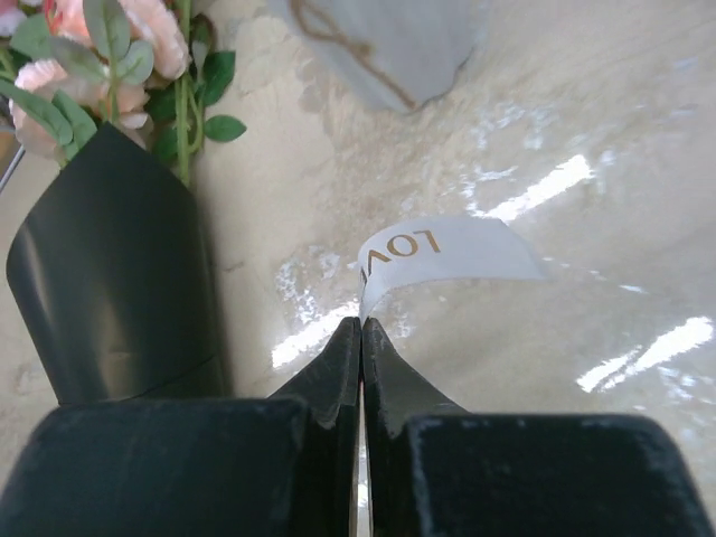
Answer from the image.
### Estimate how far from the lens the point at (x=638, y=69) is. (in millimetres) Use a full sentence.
In camera coordinates, the point at (x=638, y=69) has a depth of 224 mm.

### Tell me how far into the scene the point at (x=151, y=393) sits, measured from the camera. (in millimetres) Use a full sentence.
The distance between the lens and the point at (x=151, y=393) is 246 mm.

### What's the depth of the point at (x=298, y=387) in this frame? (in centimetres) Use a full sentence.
Along the camera's viewing axis, the point at (x=298, y=387) is 8.7 cm out.

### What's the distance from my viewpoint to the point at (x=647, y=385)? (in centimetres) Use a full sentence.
Looking through the camera, the point at (x=647, y=385) is about 22.3 cm away.

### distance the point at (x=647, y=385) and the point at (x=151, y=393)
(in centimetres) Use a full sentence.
Going straight from the point at (x=647, y=385) to the point at (x=151, y=393) covers 26.6 cm.

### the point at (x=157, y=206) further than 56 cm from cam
no

